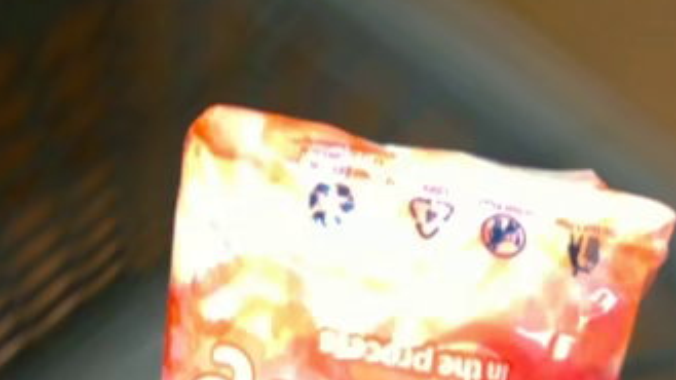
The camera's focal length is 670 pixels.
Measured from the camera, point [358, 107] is 27.8 centimeters away.
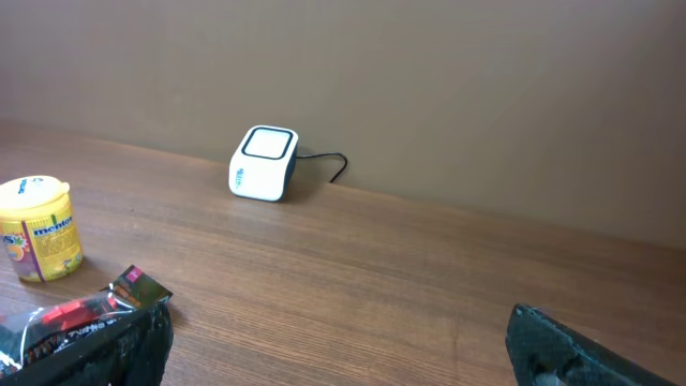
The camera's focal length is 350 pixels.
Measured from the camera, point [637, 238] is 59.7 centimeters away.
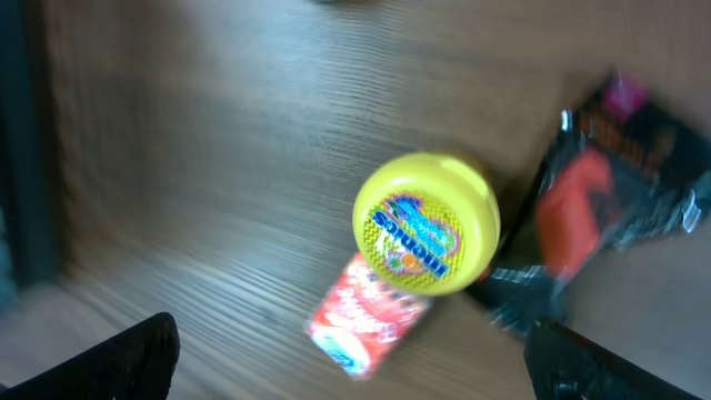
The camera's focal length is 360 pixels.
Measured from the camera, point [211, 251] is 29.1 centimeters away.
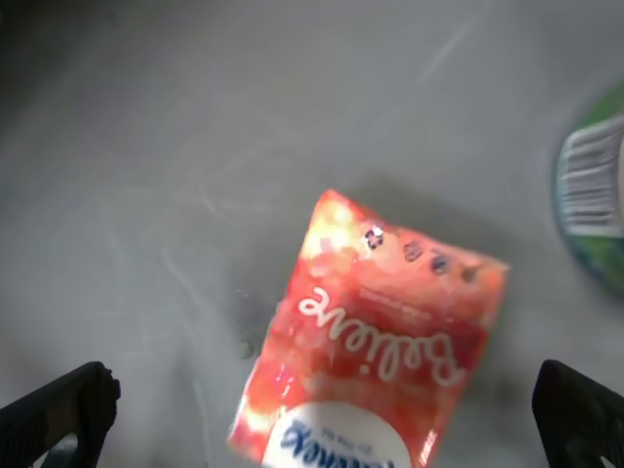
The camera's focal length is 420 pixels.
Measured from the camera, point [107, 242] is 13.9 centimeters away.
